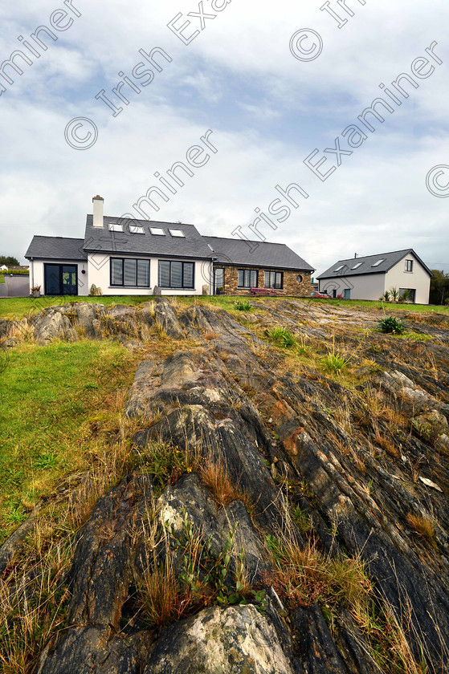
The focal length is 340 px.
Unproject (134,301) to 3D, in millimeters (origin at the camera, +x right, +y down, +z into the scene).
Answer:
(-4719, -1875, 17656)

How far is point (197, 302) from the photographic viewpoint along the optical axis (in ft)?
55.8

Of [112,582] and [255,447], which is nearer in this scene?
[112,582]

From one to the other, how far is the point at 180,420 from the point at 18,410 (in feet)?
11.4

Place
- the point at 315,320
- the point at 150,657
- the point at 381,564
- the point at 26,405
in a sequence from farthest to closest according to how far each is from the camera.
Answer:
the point at 315,320, the point at 26,405, the point at 381,564, the point at 150,657

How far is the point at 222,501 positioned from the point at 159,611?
1379mm

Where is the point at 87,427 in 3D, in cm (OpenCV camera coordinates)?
(-250, 164, 612)

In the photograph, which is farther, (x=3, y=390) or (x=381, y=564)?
(x=3, y=390)

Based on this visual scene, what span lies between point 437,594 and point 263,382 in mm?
4534

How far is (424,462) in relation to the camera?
225 inches

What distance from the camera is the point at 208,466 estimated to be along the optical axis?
4.35m

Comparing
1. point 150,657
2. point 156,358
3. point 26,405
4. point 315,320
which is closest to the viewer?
point 150,657

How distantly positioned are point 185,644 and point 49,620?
4.24 ft

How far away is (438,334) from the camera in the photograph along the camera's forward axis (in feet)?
45.9

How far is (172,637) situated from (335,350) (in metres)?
9.43

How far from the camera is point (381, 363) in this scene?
31.8 feet

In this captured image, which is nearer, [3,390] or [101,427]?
[101,427]

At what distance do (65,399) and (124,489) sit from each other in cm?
359

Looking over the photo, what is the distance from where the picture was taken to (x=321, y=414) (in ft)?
20.4

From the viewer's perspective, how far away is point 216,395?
21.0ft

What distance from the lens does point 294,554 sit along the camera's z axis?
3.51m

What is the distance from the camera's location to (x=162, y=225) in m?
31.9

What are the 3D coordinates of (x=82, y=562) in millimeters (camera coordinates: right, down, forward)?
(-1403, 2232, 3322)
